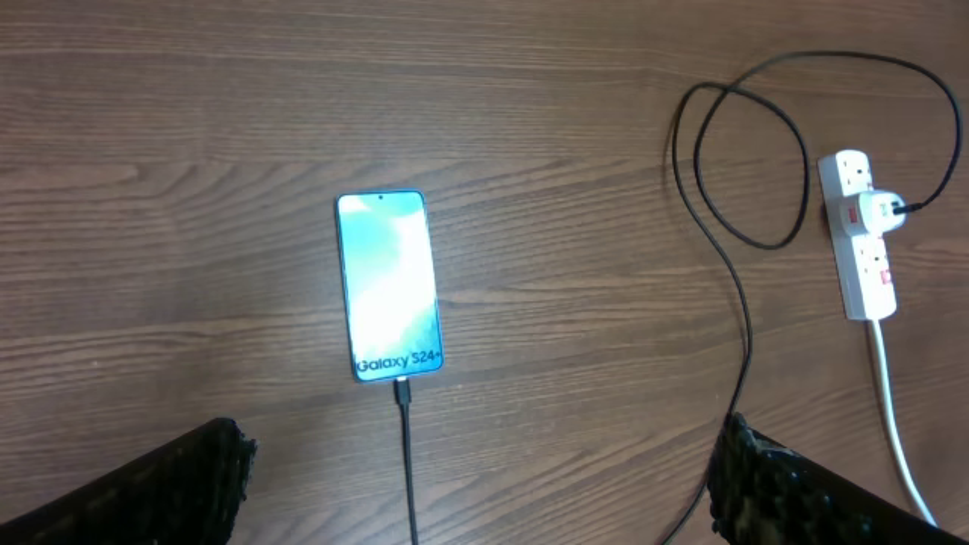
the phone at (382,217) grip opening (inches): 3.0
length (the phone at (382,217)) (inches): 6.0
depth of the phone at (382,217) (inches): 16.4
